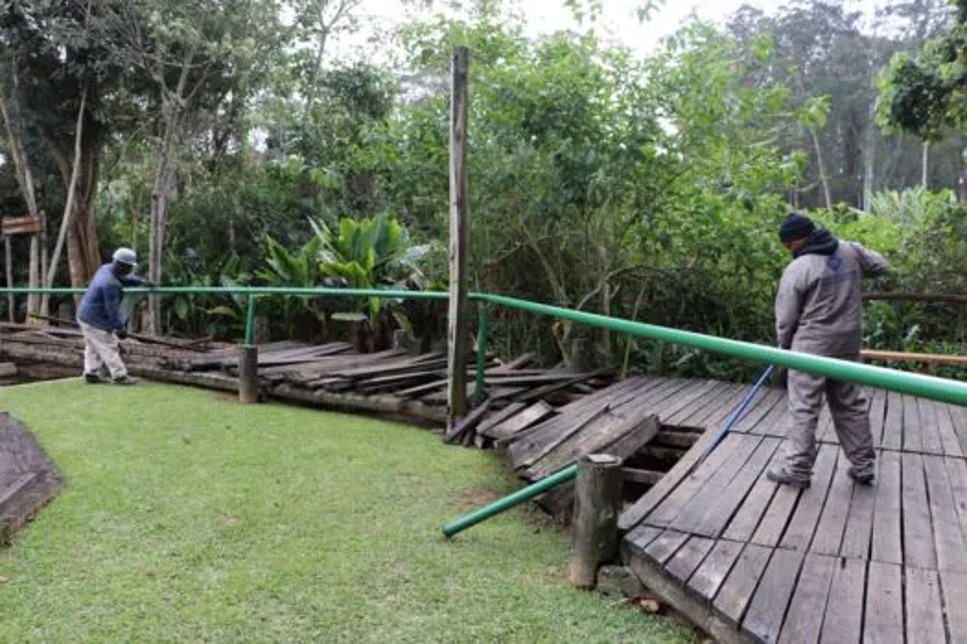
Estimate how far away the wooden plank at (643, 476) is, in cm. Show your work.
Edge pixels: (622, 469), (664, 476)
Real span: about 24.9 cm
Apparent span = sqrt((664 - 622)^2 + (476 - 469)^2) = 43 px
Focal length: about 760 px
Depth = focal length * real span / apparent span = 760 * 24.9 / 43 = 440.1 cm
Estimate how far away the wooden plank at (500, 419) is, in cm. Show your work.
Edge pixels: (476, 431), (524, 402)
Real span: about 40.7 cm
Apparent span = sqrt((524 - 476)^2 + (431 - 402)^2) = 56 px
Depth = focal length * real span / apparent span = 760 * 40.7 / 56 = 552.4 cm
